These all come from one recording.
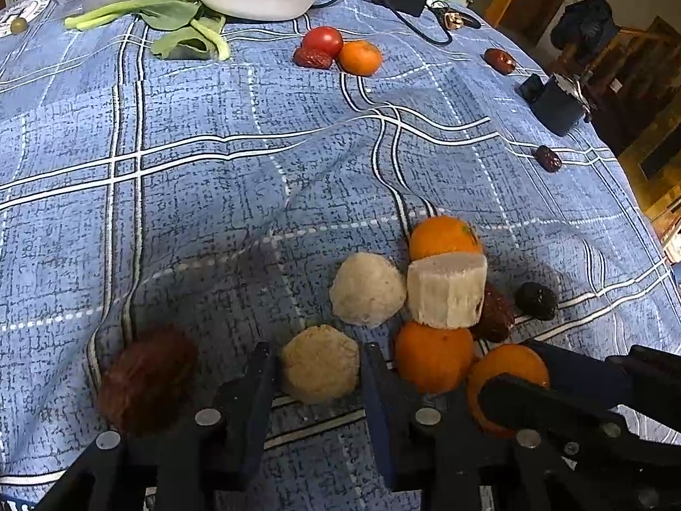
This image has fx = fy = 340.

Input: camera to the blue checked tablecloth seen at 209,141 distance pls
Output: approx. 0.167 metres
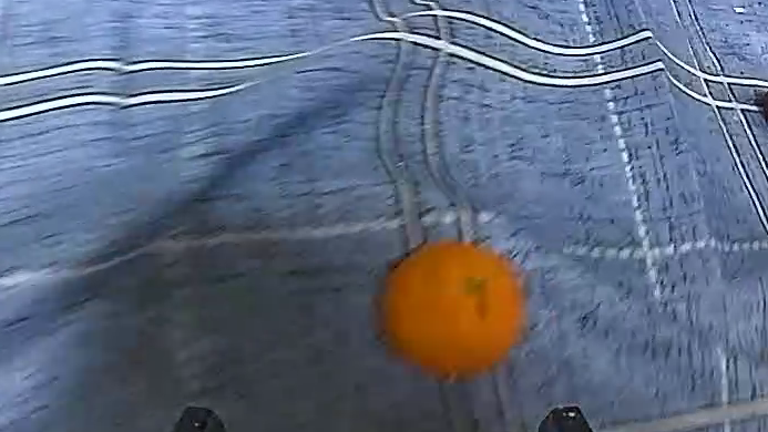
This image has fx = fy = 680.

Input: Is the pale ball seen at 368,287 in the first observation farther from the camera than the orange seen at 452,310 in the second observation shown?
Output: no
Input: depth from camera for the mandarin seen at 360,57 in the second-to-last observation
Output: approx. 0.223 metres
